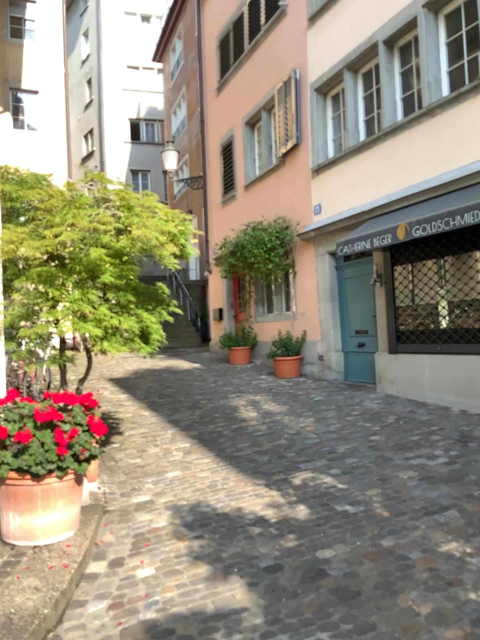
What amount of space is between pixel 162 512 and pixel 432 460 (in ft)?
7.34

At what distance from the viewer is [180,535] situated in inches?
126

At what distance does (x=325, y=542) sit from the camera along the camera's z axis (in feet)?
9.88

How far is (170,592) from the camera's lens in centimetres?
258

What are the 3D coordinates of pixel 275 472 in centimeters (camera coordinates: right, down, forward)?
(28, 125, 429)

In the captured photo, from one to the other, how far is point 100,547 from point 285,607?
4.03 feet

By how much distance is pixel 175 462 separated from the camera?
184 inches

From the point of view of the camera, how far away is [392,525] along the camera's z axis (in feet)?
10.4

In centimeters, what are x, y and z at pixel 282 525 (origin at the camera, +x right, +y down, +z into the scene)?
(26, 128, 329)

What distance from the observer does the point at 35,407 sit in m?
2.95

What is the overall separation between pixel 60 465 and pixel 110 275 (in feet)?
4.23

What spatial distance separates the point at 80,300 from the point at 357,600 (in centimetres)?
242

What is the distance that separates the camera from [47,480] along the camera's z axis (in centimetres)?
294

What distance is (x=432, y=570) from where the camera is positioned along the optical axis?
8.75ft

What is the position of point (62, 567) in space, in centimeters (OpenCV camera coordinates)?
(-91, 127, 270)

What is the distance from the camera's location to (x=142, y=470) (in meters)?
4.47
